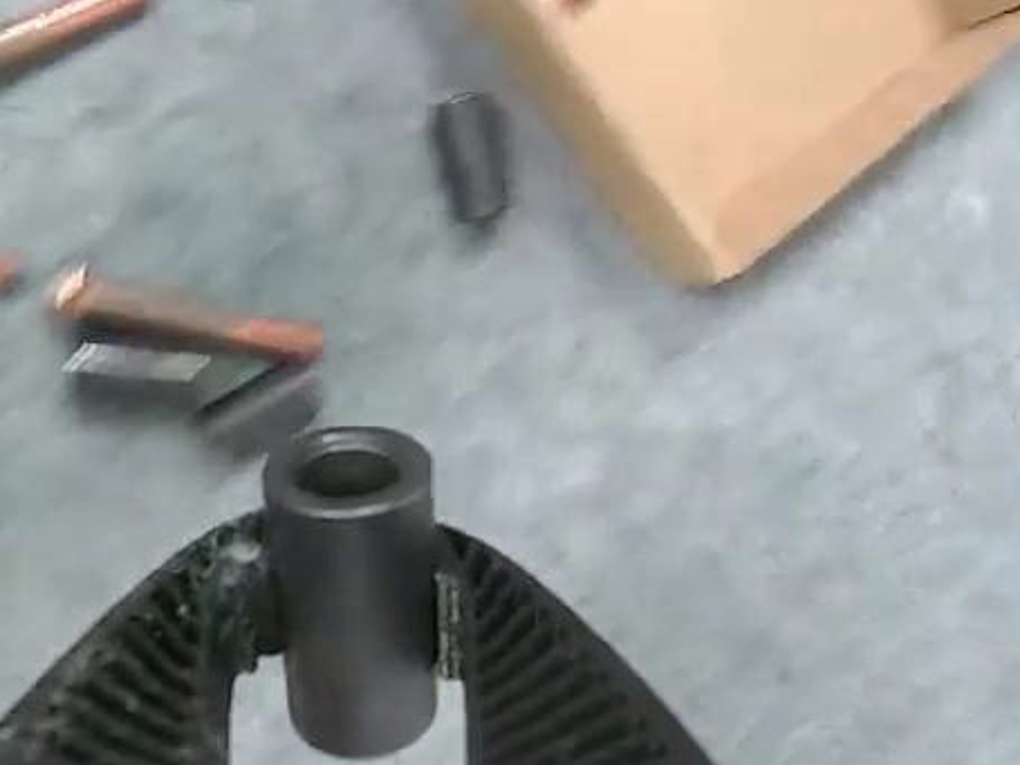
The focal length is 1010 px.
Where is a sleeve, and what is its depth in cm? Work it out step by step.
Location: (353, 631)
Opposite edges: (338, 427), (387, 751)
Span in the image = √((387 − 338)² + (751 − 427)²) = 328 px
Physical span ≈ 4.2 cm
Depth = focal length × physical span / span in the image = 1010 × 4.2 / 328 = 12.9 cm
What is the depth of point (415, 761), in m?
0.316
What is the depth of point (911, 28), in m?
0.339
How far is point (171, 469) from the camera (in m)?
0.290
